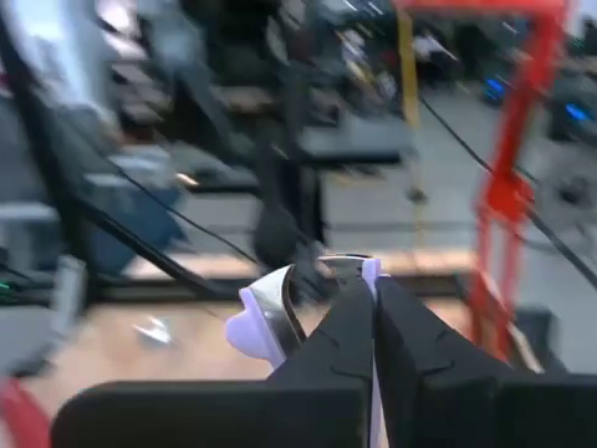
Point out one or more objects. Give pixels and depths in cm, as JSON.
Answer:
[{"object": "pale stapler remover", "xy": [270, 303], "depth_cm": 13.0}]

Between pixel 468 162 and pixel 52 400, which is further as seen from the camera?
pixel 468 162

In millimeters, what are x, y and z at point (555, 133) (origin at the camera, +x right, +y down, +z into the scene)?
(3191, -1122, 4712)

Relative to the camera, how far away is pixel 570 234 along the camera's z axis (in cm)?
257.5

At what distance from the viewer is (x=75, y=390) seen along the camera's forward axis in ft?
2.019

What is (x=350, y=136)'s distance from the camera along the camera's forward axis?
1.339m

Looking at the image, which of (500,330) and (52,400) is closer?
(500,330)

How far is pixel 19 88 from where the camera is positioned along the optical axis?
2.131 feet

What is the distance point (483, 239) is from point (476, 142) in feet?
16.715

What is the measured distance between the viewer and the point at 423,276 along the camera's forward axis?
0.766 meters

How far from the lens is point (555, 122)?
4705mm

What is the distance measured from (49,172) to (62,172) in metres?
0.021

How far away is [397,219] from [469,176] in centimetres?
132.6

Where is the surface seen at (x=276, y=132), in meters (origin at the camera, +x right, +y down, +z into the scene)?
(-0.017, -0.075, 0.334)

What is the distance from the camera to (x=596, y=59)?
4610 millimetres

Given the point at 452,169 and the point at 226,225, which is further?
the point at 452,169

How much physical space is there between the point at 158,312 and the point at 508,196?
64.4 cm

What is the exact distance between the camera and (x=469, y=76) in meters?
6.234
